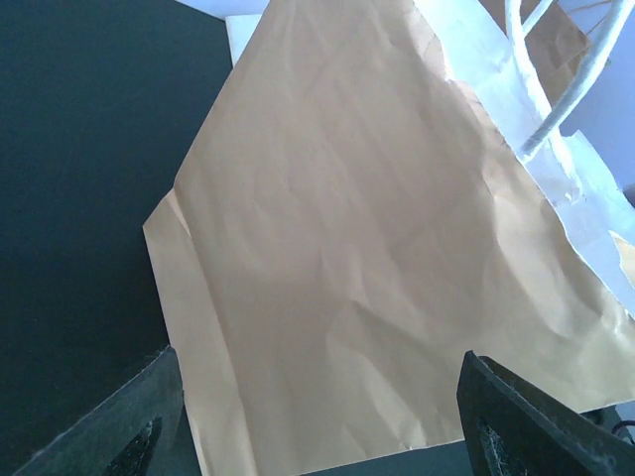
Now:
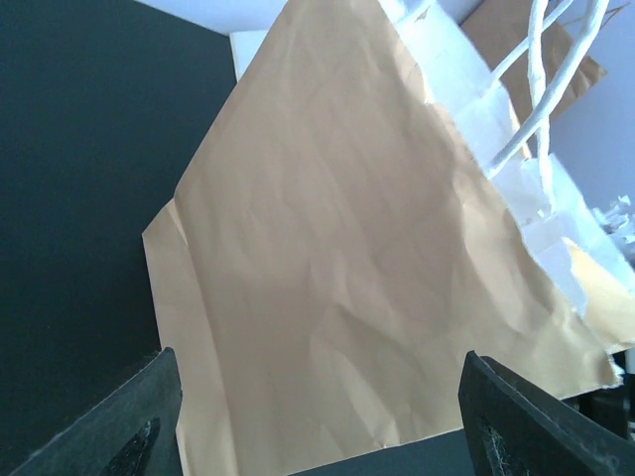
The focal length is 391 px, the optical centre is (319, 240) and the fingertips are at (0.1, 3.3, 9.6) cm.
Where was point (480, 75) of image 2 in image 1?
[497, 48]
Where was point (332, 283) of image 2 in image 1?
[347, 278]
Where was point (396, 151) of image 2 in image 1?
[413, 134]
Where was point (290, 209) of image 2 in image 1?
[296, 197]
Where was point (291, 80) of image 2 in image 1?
[295, 57]
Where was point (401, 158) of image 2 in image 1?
[419, 142]
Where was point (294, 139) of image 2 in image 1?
[299, 121]
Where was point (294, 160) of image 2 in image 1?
[299, 143]
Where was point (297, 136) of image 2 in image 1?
[302, 117]
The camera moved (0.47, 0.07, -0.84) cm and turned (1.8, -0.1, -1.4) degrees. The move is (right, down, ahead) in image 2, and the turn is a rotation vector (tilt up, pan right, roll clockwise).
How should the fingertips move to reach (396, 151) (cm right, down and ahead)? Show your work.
Match in image 1: (413, 134)
Lens distortion: small
With the camera's turn undone = (413, 134) rotated by (-1.8, 0.1, 1.4) degrees = (415, 149)
Parallax in x = 415 − 396 = 19 px
Pixels from centre = 415 − 319 = 96 px
Depth = (focal length × move right − pixels from centre × move ahead) ÷ parallax = (391 × 0.47 − 96 × (-0.84)) ÷ 19 = (183.77 − (-80.64)) ÷ 19 = 264.41 ÷ 19 = 13.9 cm
Right of the camera = (x − centre x) × depth ÷ focal length = (396 − 319) × 13.9 ÷ 391 = 2.7 cm
Down from the camera = (y − centre y) × depth ÷ focal length = (151 − 240) × 13.9 ÷ 391 = -3.2 cm
Offset = (right, down, depth) − fingertips = (2.7, -3.2, 13.9) − (0.1, 3.3, 9.6) = (2.6, -6.5, 4.3) cm
Between the fingers? no
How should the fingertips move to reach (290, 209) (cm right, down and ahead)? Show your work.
Match in image 1: (296, 197)
Lens distortion: small
With the camera's turn undone = (296, 197) rotated by (-1.8, 0.1, 1.4) degrees = (298, 209)
Parallax in x = 298 − 290 = 8 px, too small to triangulate
Depth ≈ 18.7 cm
Right of the camera = (x − centre x) × depth ÷ focal length = (290 − 319) × 18.7 ÷ 391 = -1.4 cm
Down from the camera = (y − centre y) × depth ÷ focal length = (209 − 240) × 18.7 ÷ 391 = -1.5 cm
Offset = (right, down, depth) − fingertips = (-1.4, -1.5, 18.7) − (0.1, 3.3, 9.6) = (-1.5, -4.8, 9.1) cm
Between the fingers? no
